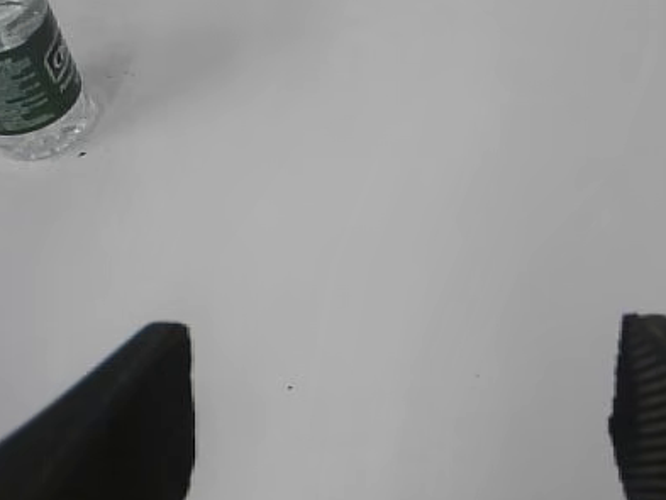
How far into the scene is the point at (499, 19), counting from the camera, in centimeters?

49.2 centimeters

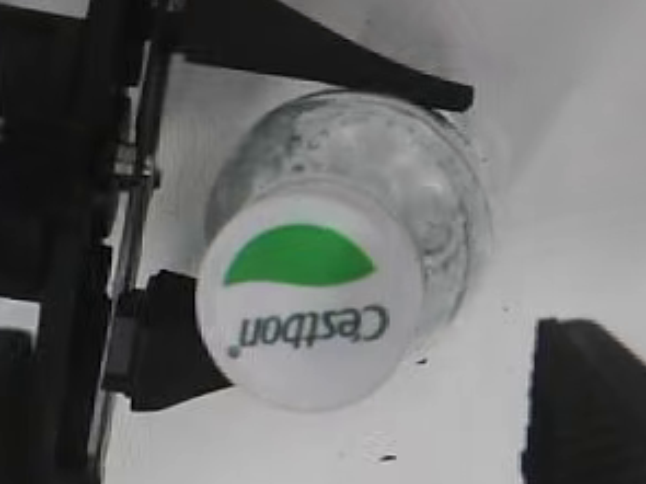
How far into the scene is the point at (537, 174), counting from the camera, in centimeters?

31.6 centimeters

